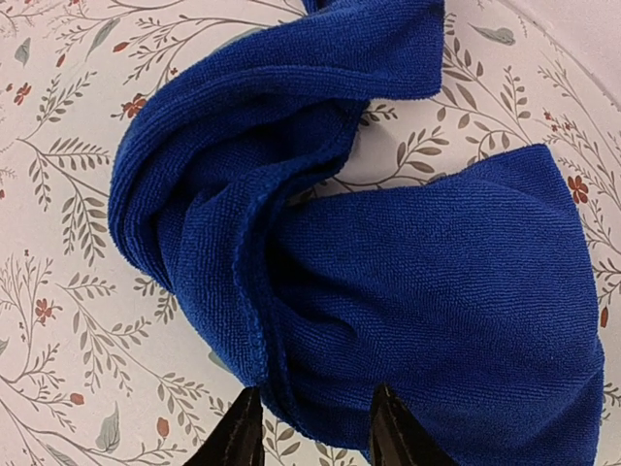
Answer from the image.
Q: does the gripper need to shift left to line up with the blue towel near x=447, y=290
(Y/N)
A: N
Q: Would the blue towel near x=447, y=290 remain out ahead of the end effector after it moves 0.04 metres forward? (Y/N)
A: N
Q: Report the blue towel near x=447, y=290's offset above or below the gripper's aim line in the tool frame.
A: up by 0.027 metres
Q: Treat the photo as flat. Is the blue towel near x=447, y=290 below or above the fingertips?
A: above
